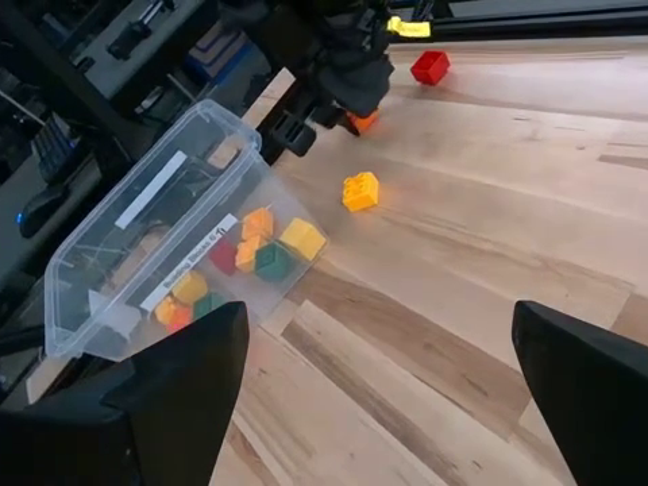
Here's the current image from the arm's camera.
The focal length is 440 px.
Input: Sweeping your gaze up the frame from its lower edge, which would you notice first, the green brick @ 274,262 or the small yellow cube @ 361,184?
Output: The green brick
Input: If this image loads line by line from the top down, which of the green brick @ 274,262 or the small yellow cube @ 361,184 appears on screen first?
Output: The small yellow cube
